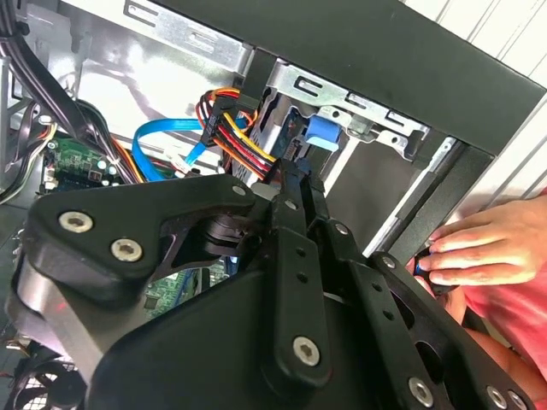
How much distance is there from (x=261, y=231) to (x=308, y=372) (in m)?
0.057

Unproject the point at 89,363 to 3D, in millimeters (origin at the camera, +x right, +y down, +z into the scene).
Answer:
(-34, 30, 63)

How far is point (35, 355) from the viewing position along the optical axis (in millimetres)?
356

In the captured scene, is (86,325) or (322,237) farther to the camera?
(322,237)

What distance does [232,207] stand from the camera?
0.102 m

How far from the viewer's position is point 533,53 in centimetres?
32.5

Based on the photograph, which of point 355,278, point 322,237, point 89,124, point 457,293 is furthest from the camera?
point 457,293

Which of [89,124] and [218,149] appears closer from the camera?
[89,124]

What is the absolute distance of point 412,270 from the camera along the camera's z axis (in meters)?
0.426

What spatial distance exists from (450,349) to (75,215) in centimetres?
9.7

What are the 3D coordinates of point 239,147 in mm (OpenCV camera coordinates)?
(-16, -28, 167)

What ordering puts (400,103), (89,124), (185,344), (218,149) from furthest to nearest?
(218,149) → (89,124) → (400,103) → (185,344)

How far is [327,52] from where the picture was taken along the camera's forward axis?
0.443 ft

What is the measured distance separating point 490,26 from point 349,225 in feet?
0.753

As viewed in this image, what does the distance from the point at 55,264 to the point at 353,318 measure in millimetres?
69

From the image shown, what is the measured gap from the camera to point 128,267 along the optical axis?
0.215 feet

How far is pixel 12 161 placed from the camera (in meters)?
0.234

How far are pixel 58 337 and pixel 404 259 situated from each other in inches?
7.18

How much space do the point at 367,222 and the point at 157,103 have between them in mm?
212

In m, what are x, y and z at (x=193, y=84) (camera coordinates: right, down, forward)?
(-0.070, -0.107, 0.302)

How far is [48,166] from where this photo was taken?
0.996 feet

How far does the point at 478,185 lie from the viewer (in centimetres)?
40.9
